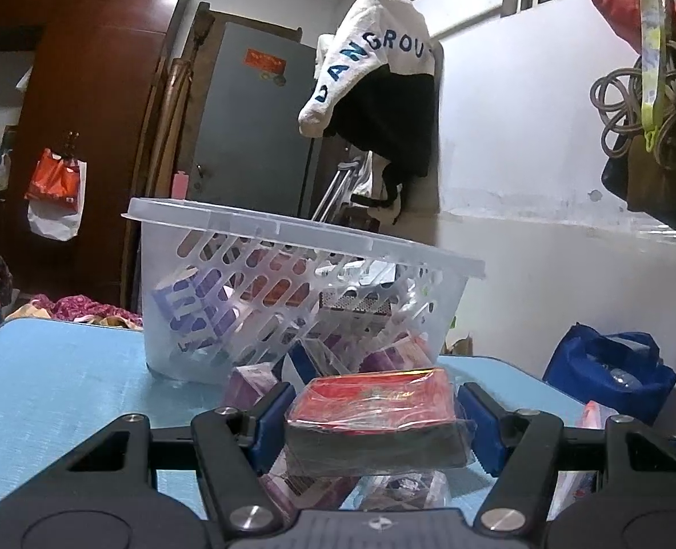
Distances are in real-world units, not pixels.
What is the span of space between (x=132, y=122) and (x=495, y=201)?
1947mm

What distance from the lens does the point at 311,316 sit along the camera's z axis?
31.1 centimetres

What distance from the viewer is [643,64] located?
44.8cm

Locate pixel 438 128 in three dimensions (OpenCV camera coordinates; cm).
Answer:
(35.0, -52.7, 143.8)

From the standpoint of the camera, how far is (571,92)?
2.918 ft

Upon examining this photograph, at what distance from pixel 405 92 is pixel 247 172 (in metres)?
1.528

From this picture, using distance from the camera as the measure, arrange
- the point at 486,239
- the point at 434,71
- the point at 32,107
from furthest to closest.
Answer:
1. the point at 32,107
2. the point at 434,71
3. the point at 486,239

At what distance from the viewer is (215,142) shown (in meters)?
2.558

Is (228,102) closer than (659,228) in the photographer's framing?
No

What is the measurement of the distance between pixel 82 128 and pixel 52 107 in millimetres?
247

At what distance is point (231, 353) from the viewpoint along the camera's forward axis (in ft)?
1.013

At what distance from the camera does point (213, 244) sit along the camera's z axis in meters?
0.282

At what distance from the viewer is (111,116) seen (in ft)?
6.593

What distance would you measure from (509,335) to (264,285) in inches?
35.18

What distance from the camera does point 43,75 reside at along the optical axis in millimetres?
1785

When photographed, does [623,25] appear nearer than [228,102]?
Yes

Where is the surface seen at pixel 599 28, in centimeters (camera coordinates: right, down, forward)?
(64.2, -64.0, 79.5)

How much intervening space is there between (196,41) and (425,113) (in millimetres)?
2026

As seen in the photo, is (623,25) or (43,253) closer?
(623,25)

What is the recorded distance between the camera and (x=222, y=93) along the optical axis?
2.505 metres

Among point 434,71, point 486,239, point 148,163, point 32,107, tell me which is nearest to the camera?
point 486,239

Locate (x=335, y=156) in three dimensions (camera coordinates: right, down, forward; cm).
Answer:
(-2.5, -73.6, 259.0)

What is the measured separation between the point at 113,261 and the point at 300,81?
166.0cm
